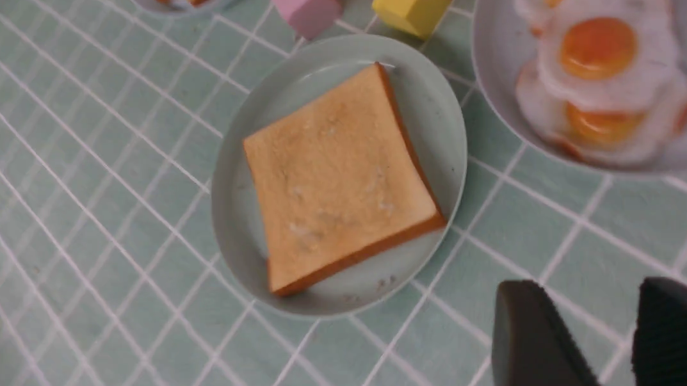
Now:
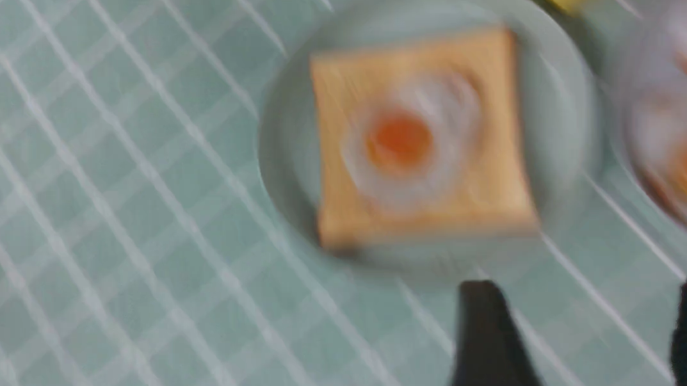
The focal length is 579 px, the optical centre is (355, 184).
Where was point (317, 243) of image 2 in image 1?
[270, 294]
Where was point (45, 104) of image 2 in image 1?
[68, 245]
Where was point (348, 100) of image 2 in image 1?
[269, 162]
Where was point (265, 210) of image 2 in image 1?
[232, 280]
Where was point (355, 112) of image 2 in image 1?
[275, 169]
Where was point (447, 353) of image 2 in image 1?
[402, 369]
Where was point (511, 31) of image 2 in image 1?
[385, 63]
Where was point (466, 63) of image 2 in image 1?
[353, 100]
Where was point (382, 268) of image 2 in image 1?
[330, 302]
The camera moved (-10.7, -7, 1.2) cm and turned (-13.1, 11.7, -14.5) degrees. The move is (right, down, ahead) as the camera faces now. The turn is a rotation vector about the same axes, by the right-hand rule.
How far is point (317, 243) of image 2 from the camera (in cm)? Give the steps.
In image 1: (270, 294)
Lens distortion: small
Corrected for the turn = (270, 294) rotated by (13.1, -11.7, 14.5) degrees = (137, 122)
Parallax in x = 137 - 317 = -180 px
Pixels from centre = 137 - 355 = -218 px
Depth = (focal length · move right - pixels from centre · move ahead) / parallax = (579 · (-10.7) - (-218) · 1.2) / (-180) = (-6195.3 - (-261.6)) / (-180) = -5933.7 / (-180) = 33.0 cm
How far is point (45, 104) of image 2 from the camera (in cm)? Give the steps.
In image 1: (68, 245)
Lens distortion: small
Corrected for the turn = (68, 245) rotated by (13.1, -11.7, 14.5) degrees = (-94, 10)
Parallax in x = -94 - 45 = -139 px
Pixels from centre = -94 - 355 = -449 px
Depth = (focal length · move right - pixels from centre · move ahead) / parallax = (579 · (-10.7) - (-449) · 1.2) / (-139) = (-6195.3 - (-538.8)) / (-139) = -5656.5 / (-139) = 40.7 cm
